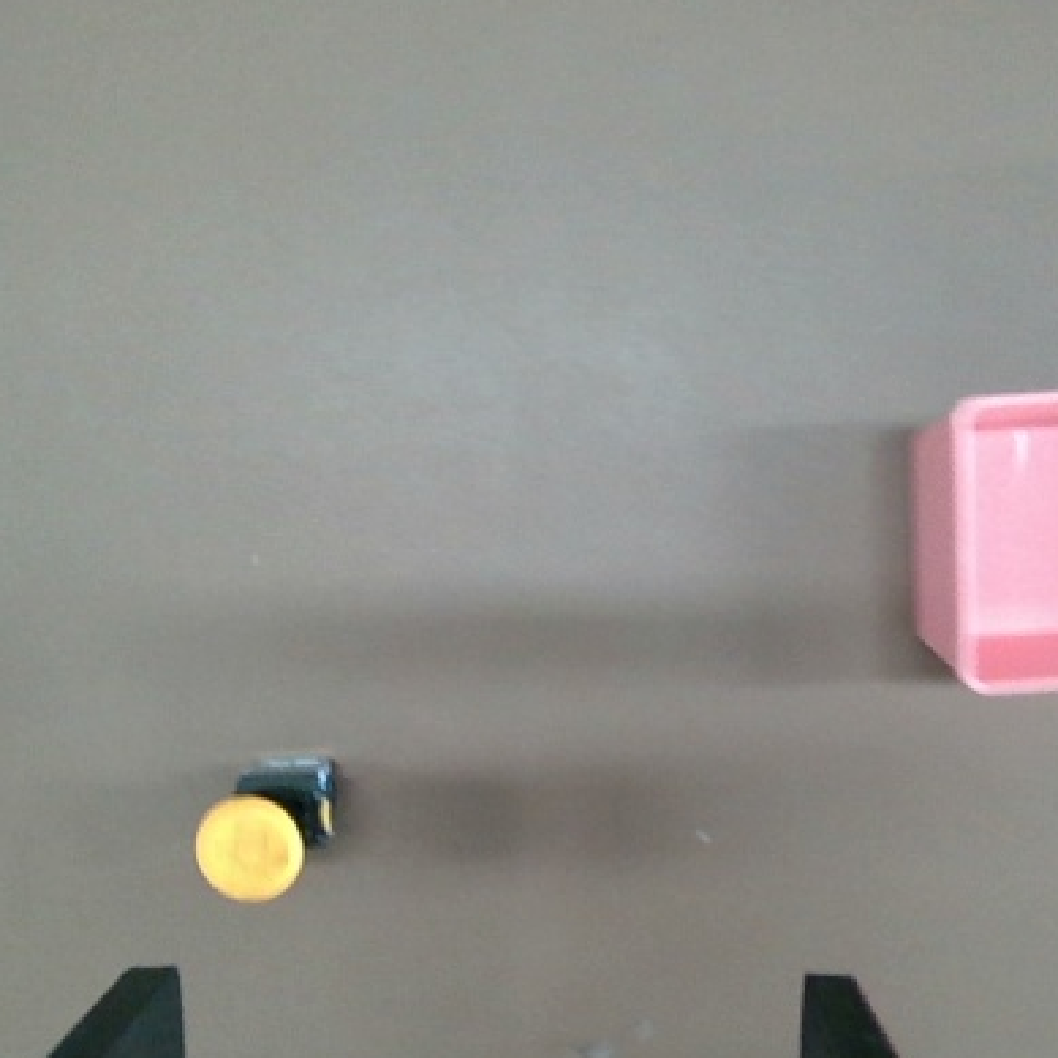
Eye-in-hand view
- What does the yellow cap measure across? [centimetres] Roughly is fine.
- 4 centimetres
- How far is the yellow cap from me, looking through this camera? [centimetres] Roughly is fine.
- 38 centimetres
